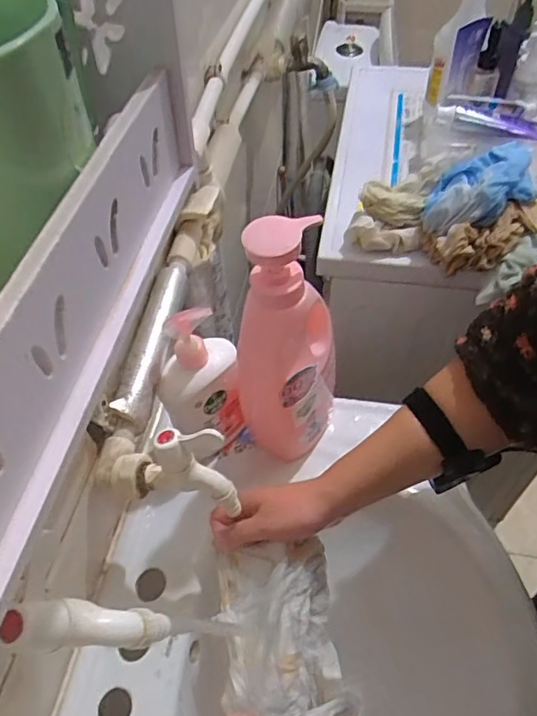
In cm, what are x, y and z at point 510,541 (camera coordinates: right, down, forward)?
(64.7, 49.0, 142.4)

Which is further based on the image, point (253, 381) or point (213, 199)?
point (213, 199)

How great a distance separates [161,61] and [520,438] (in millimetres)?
382

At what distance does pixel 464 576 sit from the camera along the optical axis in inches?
23.51

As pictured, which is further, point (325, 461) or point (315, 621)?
point (325, 461)

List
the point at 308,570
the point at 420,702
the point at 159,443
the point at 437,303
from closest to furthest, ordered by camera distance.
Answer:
the point at 159,443
the point at 308,570
the point at 420,702
the point at 437,303

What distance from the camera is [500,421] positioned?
1.449 ft

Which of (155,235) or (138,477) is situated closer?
(155,235)

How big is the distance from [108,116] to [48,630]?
268 mm

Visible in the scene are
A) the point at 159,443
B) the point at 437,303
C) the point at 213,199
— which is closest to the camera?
the point at 159,443

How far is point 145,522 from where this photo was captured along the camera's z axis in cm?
58.5

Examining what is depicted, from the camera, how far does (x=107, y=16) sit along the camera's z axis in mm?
241

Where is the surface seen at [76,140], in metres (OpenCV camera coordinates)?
(-0.069, -0.078, 0.196)

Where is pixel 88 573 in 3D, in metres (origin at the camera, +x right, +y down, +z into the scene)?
(-0.178, 0.214, 0.529)

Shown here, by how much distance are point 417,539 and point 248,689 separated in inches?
10.53

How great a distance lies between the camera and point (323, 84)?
0.946 metres

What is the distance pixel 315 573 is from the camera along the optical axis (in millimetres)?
505

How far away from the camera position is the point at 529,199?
2.250 feet

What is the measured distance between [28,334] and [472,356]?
37.3 centimetres

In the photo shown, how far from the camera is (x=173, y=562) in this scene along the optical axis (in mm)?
550

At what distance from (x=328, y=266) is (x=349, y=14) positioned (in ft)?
5.973

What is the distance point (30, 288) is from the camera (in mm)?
163

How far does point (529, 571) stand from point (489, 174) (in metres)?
1.093
